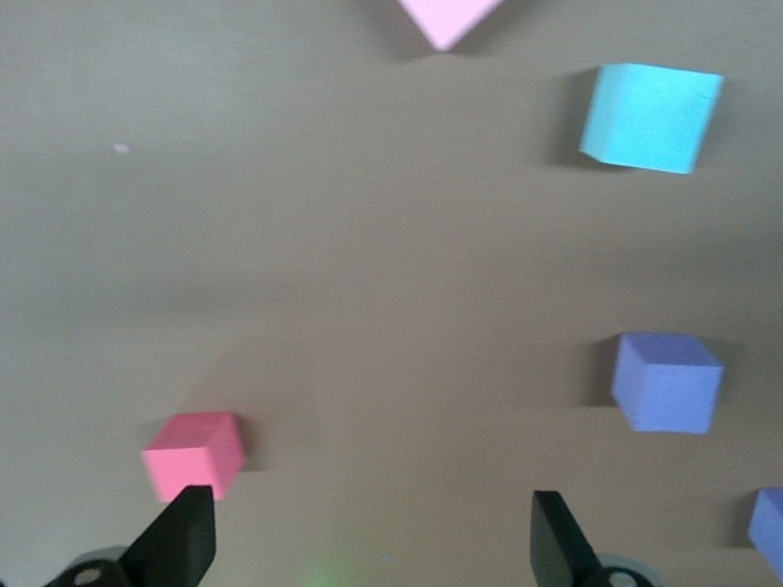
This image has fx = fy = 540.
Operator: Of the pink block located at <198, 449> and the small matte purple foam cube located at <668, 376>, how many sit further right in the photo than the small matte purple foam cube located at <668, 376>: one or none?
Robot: none
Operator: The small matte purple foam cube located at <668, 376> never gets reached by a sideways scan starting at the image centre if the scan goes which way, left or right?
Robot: left
